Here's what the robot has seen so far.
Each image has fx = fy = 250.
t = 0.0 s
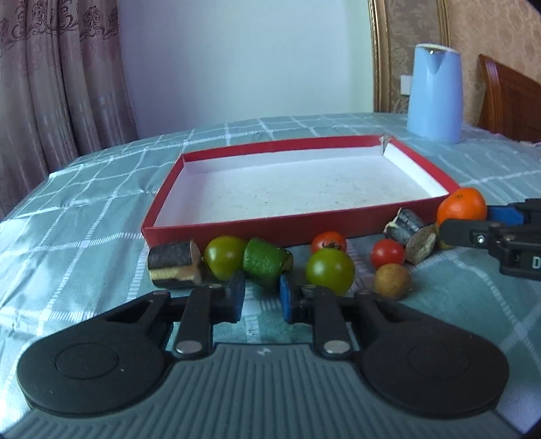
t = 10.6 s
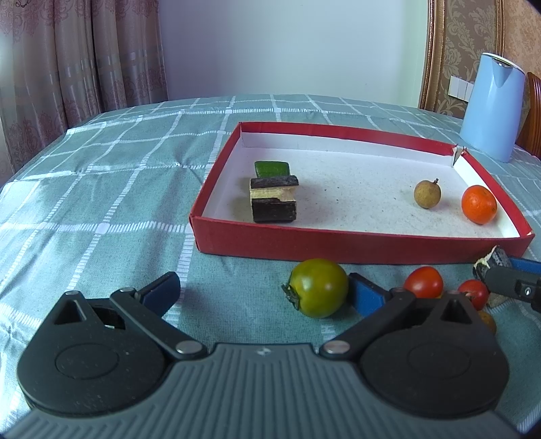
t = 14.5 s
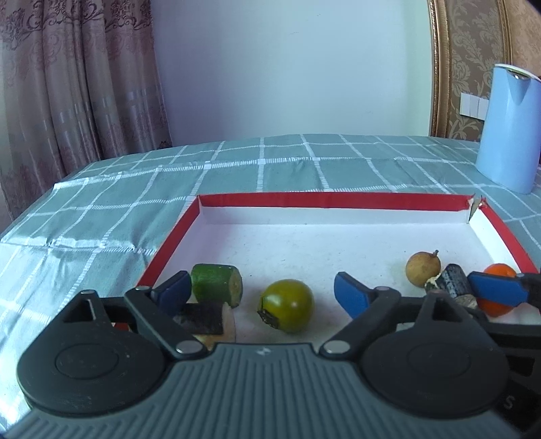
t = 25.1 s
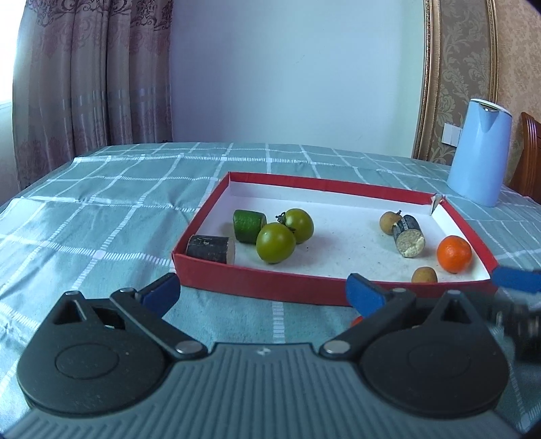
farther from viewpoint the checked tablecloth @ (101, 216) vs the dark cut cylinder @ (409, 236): the checked tablecloth
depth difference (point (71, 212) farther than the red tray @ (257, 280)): 10.2 cm
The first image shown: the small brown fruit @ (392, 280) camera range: 14.4 cm
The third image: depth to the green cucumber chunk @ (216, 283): 15.9 cm
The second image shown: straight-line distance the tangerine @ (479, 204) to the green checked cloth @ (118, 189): 37.9 cm
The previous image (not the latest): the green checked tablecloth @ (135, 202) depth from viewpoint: 33.0 cm
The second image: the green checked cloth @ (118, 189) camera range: 24.2 cm
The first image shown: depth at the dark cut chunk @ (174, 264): 16.4 cm
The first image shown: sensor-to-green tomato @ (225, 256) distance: 16.8 cm
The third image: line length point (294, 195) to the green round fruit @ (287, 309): 13.0 cm
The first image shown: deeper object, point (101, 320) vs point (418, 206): point (418, 206)
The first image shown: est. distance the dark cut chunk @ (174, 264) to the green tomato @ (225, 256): 3.6 cm
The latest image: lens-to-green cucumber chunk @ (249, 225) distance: 23.9 cm
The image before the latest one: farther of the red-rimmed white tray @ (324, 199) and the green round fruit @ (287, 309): the red-rimmed white tray
